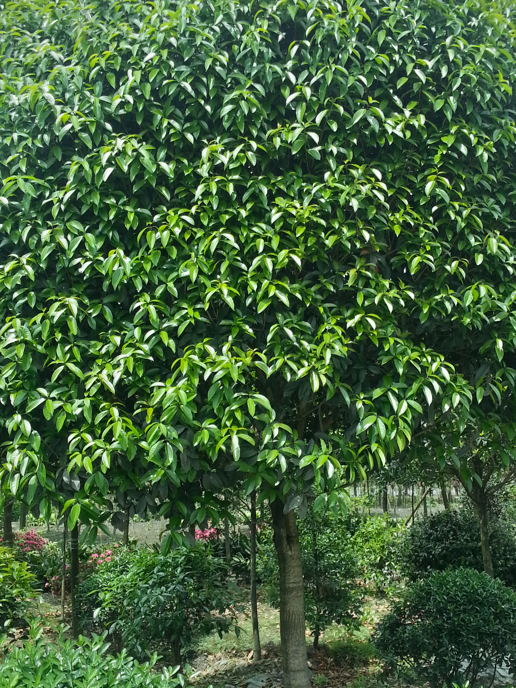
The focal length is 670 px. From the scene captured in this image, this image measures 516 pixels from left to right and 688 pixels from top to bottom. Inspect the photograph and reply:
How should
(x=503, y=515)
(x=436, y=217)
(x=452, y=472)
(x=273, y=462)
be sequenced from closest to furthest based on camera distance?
(x=273, y=462)
(x=436, y=217)
(x=452, y=472)
(x=503, y=515)

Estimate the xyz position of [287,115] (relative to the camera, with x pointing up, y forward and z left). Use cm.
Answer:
(142, 426, -19)

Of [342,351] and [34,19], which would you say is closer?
[342,351]

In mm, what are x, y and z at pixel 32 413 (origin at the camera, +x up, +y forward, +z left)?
(-404, 3863, 1296)

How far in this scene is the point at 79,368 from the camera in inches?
146

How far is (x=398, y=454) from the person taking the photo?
5245mm

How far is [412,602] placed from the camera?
5.98 m

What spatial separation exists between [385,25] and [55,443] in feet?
10.4

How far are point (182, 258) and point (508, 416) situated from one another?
2572 mm

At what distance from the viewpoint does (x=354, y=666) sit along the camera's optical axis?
7919mm

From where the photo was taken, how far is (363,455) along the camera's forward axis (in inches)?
149

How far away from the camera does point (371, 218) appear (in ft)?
12.9

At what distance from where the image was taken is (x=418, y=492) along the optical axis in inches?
936

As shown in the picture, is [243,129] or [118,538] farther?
[118,538]

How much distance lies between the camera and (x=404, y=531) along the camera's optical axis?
1212 centimetres

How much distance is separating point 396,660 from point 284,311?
385cm

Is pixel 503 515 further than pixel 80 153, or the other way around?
pixel 503 515

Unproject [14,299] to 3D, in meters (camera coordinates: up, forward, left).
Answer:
(0.25, 3.88, 1.39)

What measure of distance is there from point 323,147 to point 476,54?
45.9 inches

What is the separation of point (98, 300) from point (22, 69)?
161 cm

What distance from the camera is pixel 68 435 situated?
373 cm

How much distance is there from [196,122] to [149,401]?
167 cm

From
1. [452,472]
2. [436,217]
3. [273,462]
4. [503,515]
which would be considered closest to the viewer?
[273,462]
